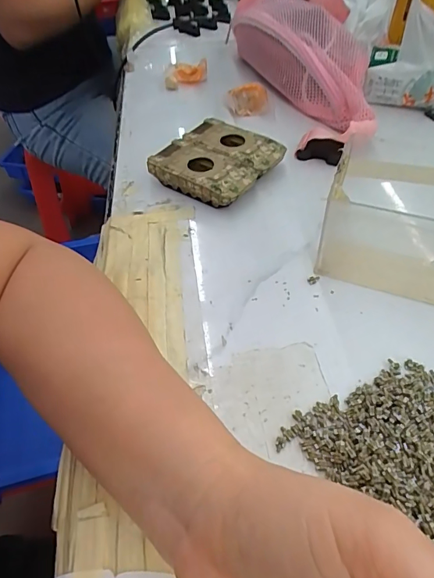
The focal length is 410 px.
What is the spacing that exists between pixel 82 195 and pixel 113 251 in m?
1.279

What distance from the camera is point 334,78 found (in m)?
0.429

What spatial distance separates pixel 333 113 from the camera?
451mm

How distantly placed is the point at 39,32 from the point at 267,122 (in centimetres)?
51.4

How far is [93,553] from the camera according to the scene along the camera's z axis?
202 millimetres

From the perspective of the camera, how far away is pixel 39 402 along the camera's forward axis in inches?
8.56

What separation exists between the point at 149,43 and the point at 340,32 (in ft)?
0.901

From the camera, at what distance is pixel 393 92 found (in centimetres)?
47.0

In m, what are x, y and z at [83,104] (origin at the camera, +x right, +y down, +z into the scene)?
(-0.282, -0.390, 0.873)

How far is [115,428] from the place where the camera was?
176 millimetres

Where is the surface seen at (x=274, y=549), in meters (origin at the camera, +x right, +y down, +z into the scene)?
(0.017, 0.077, 0.123)

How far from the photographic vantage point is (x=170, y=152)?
1.293 ft

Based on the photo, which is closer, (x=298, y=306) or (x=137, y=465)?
(x=137, y=465)

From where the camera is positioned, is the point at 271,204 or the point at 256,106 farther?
the point at 256,106

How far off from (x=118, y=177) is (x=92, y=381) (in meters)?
0.272

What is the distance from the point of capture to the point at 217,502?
141mm

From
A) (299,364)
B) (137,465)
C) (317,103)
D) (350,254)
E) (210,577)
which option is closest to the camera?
(210,577)

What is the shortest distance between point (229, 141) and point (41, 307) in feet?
0.856

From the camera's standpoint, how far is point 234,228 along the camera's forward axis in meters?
0.364

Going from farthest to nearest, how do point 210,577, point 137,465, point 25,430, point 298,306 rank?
point 25,430 → point 298,306 → point 137,465 → point 210,577

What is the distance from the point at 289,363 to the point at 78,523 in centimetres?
15.0

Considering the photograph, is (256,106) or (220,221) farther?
(256,106)

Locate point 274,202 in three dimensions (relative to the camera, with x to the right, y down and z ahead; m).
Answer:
(0.053, -0.080, 0.384)
